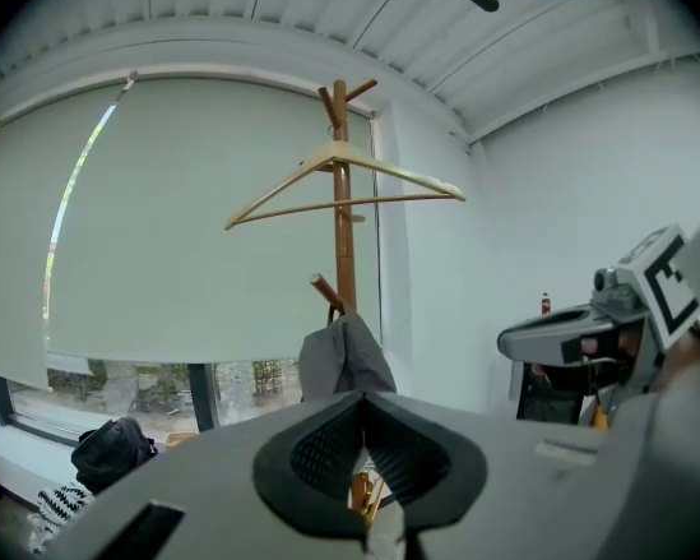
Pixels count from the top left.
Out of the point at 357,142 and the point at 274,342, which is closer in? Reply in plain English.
That would be the point at 274,342.
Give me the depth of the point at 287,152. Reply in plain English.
Estimated at 0.950 meters.
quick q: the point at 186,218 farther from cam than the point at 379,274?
no
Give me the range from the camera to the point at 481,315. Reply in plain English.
It's roughly 1.179 meters from the lens.
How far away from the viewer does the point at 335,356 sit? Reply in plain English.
About 0.242 meters from the camera.
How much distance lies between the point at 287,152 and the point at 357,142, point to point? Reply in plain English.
Around 0.514 meters, point to point.
